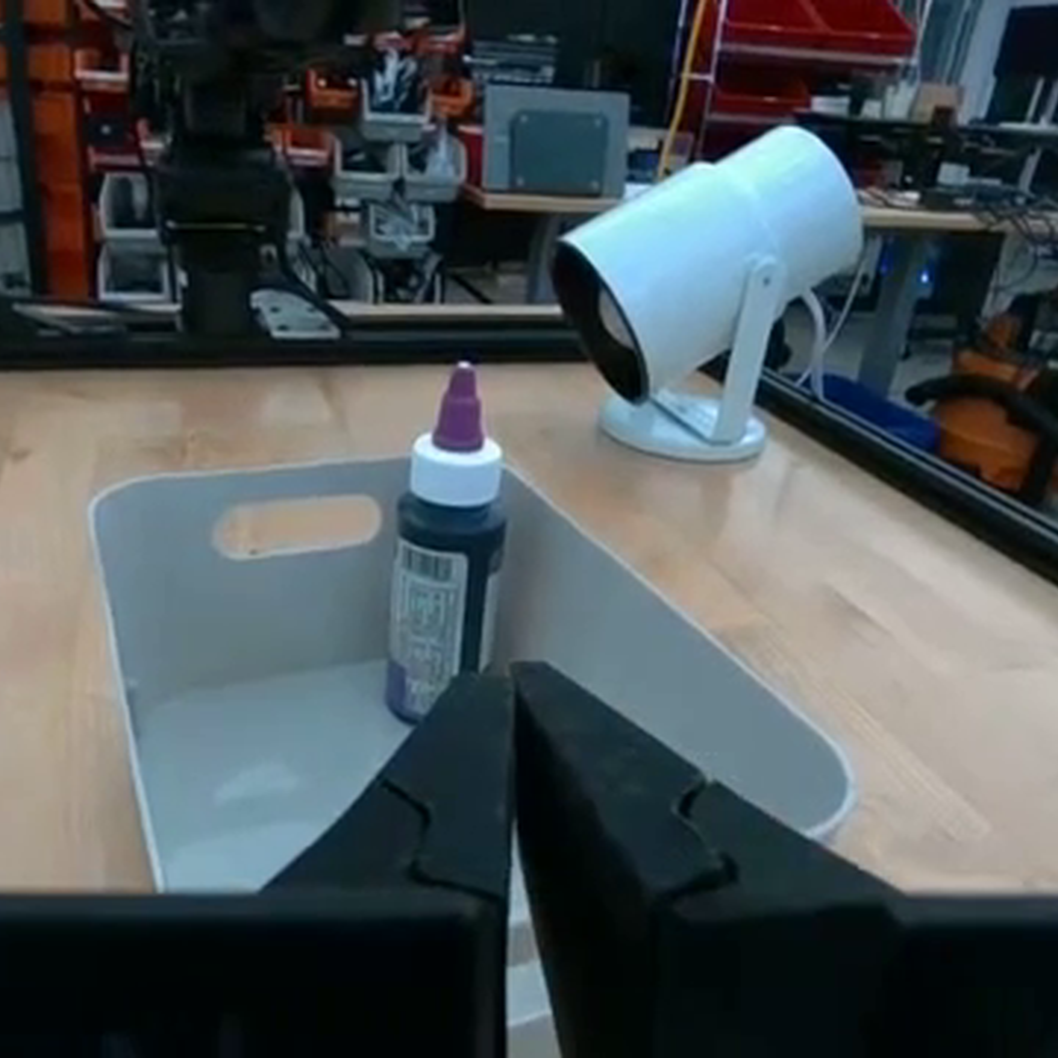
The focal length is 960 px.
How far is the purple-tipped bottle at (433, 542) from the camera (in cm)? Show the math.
Real span ≈ 3.1 cm
Edge pixels: (398, 540), (500, 548)
Span in the image = sqrt((500 - 398)^2 + (548 - 540)^2) = 102 px
Depth = focal length * real span / span in the image = 960 * 3.1 / 102 = 29.2 cm
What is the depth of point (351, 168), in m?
2.105
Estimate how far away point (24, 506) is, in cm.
46.1
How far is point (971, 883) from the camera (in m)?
0.278
